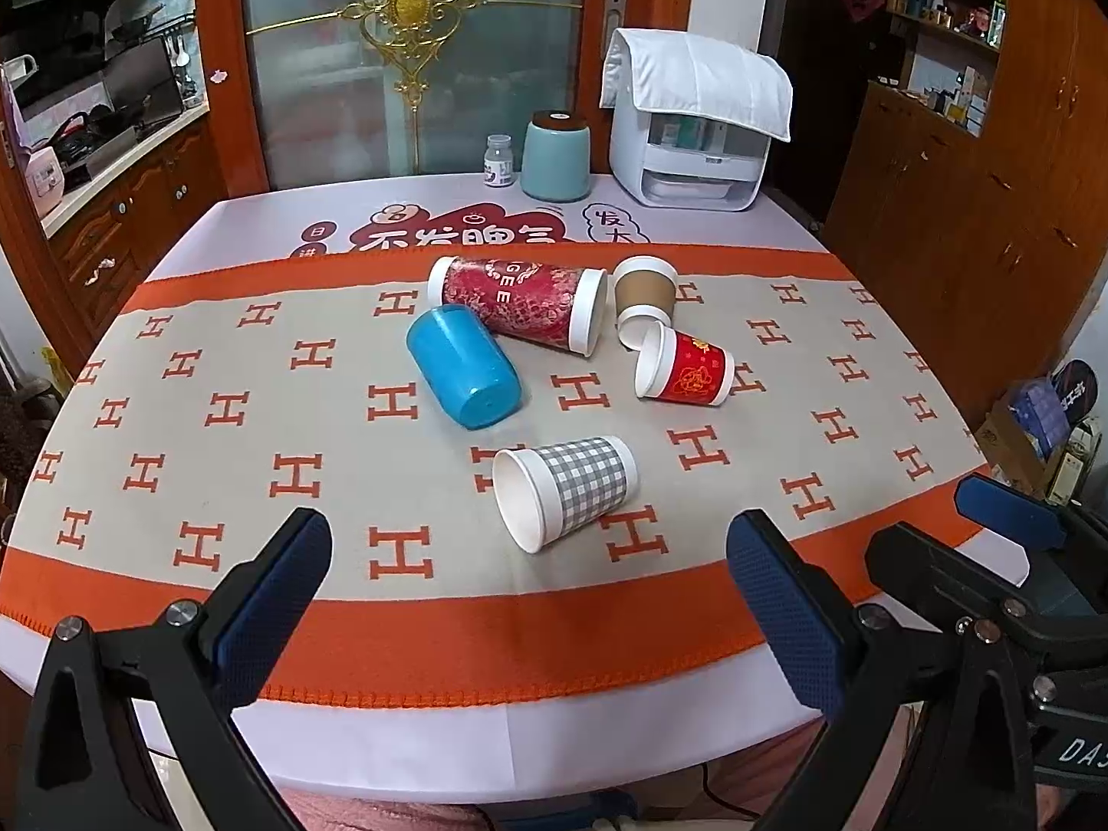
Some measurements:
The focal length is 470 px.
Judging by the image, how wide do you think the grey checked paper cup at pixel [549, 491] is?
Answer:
In reality, the grey checked paper cup at pixel [549, 491] is 6.1 centimeters wide.
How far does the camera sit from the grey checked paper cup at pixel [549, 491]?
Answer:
The range from the camera to the grey checked paper cup at pixel [549, 491] is 29.1 centimeters.
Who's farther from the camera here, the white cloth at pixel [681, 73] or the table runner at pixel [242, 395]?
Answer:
Of the white cloth at pixel [681, 73] and the table runner at pixel [242, 395], the one farther from the camera is the white cloth.
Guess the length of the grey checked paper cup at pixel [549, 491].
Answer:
In the real world, the longest dimension of the grey checked paper cup at pixel [549, 491] is about 10.4 centimeters.
